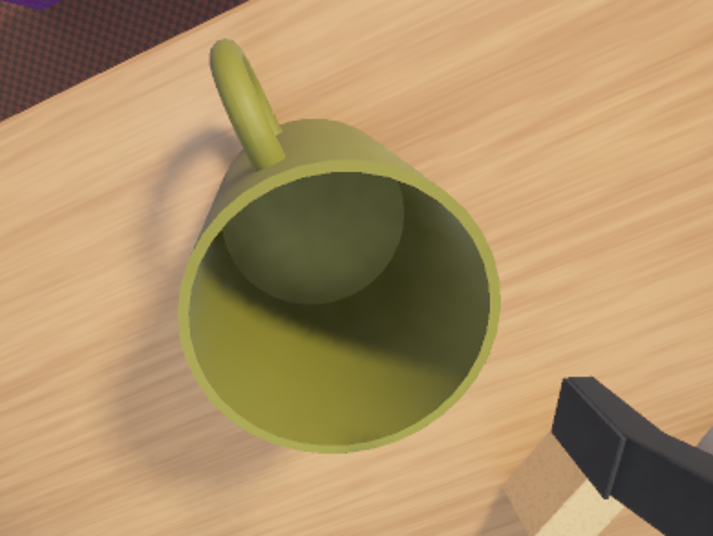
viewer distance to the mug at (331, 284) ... 265 millimeters.
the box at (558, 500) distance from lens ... 290 millimeters.
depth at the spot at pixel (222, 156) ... 240 millimeters.
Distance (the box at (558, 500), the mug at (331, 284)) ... 160 millimeters.
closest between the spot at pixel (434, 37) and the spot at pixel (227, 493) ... The spot at pixel (434, 37).
